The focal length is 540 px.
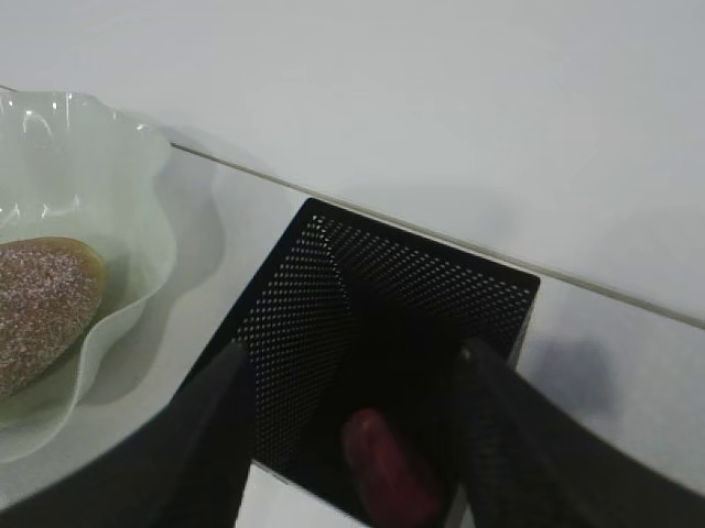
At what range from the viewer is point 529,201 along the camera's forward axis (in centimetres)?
27.9

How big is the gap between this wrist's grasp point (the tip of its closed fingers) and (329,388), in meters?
0.121

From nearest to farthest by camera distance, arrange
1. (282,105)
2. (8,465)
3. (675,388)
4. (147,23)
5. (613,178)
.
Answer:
(675,388), (8,465), (613,178), (282,105), (147,23)

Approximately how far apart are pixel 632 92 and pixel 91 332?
30.2 cm

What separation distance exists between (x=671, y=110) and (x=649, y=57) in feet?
0.146

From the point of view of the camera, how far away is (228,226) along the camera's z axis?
0.302 m

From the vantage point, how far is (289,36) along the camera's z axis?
38.7cm

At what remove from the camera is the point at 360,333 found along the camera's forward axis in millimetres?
240

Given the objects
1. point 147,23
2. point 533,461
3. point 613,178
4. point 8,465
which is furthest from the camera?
point 147,23

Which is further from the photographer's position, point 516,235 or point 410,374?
point 516,235

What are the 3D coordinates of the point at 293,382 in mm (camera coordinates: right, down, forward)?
(-22, 51, 198)

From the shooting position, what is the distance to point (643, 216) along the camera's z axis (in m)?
0.265

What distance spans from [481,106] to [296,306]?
20.1cm

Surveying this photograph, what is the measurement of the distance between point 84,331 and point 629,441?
24.6 centimetres

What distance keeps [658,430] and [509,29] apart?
0.258 m

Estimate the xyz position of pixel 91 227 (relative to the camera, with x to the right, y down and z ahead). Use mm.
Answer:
(-151, -9, 314)

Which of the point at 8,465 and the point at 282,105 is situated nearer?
the point at 8,465

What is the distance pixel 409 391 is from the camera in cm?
23.3

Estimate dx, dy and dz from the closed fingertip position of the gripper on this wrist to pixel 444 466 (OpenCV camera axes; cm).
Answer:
(3.7, 6.3, 9.4)

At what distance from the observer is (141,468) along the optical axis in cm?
7.2

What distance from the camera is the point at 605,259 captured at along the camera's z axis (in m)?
0.254

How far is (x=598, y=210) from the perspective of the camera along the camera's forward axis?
0.886ft

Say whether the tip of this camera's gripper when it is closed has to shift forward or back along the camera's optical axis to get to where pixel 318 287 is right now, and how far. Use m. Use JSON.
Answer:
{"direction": "forward", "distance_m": 0.066}

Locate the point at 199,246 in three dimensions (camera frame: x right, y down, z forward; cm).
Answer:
(-8.5, 0.2, 29.7)

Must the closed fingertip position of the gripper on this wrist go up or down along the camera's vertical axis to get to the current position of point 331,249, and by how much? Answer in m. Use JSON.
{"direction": "up", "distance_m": 0.023}

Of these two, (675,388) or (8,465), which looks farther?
(8,465)

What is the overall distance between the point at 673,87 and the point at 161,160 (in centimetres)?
28.3
